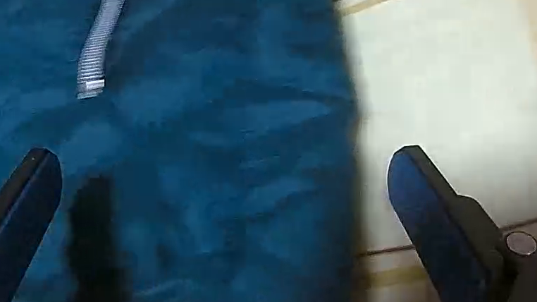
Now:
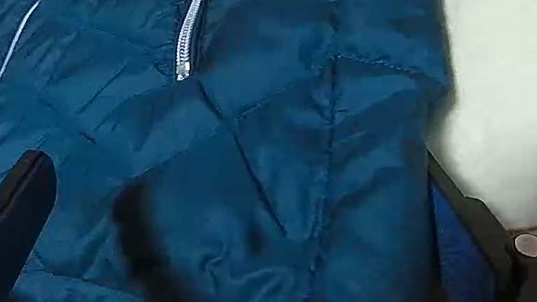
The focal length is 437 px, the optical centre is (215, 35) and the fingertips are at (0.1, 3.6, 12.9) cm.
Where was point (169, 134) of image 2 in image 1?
[76, 149]
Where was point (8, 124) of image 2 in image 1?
out of view
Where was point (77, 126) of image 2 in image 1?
out of view
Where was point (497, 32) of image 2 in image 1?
[401, 61]
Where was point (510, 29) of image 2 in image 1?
[413, 58]
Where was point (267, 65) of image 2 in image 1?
[174, 87]
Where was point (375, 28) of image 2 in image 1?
[280, 54]
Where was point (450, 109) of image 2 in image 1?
[355, 133]
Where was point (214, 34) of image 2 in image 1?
[122, 54]
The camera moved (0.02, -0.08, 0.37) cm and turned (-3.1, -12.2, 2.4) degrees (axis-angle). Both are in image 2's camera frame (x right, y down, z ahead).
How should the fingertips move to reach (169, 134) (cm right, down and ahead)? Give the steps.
In image 1: (76, 149)
Lens distortion: too large to triangulate
Depth ~ 13.9 cm
Right of the camera = (x - centre x) * depth / focal length = (169 - 215) * 13.9 / 437 = -1.5 cm
Down from the camera = (y - centre y) * depth / focal length = (134 - 35) * 13.9 / 437 = 3.1 cm
Offset = (right, down, depth) - fingertips = (-1.5, 3.1, 13.9) - (0.1, 3.6, 12.9) = (-1.6, -0.5, 1.0) cm
Is that point where the fingertips would close? maybe
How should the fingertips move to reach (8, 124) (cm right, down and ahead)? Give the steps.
In image 1: out of view, so can't triangulate
Depth ~ 21.0 cm
Right of the camera ~ -11.0 cm
Down from the camera ~ 4.7 cm
Offset = (right, down, depth) - fingertips = (-11.0, 4.7, 21.0) - (0.1, 3.6, 12.9) = (-11.1, 1.1, 8.1) cm
Is that point where the fingertips would close? no
